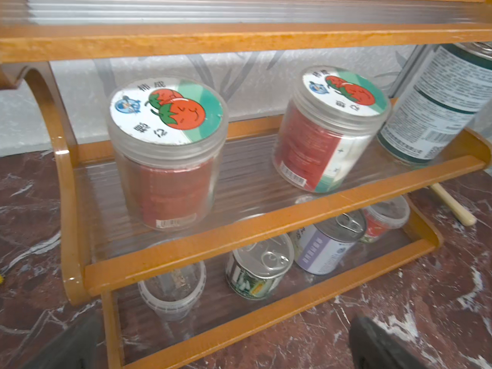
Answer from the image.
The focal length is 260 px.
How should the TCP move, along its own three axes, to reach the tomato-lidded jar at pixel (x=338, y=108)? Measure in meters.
right by 0.094, up by 0.046, forward by 0.148
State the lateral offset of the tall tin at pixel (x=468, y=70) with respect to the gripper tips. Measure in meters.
right by 0.233
